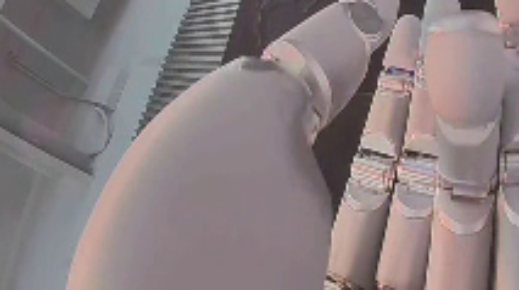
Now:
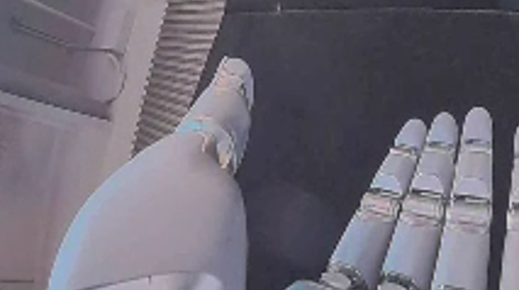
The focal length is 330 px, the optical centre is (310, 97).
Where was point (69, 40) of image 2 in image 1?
[61, 87]
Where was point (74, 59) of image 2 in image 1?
[64, 108]
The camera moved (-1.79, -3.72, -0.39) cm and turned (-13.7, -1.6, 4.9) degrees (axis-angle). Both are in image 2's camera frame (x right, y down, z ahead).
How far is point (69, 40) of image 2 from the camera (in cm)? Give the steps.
Match in image 1: (61, 87)
Lens distortion: too large to triangulate
Depth by eye ≈ 146.2 cm
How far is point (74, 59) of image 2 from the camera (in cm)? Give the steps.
Match in image 1: (64, 108)
Lens distortion: too large to triangulate
Depth by eye ≈ 149.5 cm
